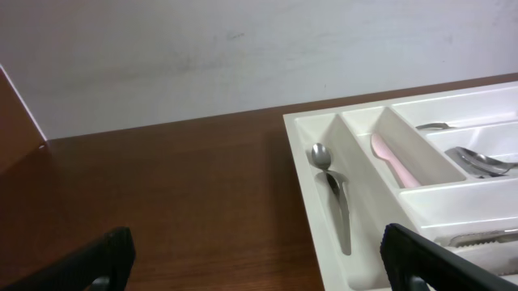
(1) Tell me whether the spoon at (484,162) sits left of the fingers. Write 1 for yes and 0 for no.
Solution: 0
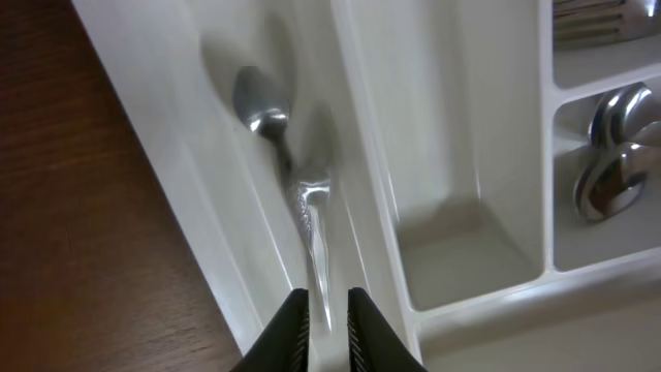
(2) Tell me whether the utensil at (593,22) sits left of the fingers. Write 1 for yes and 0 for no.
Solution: 0
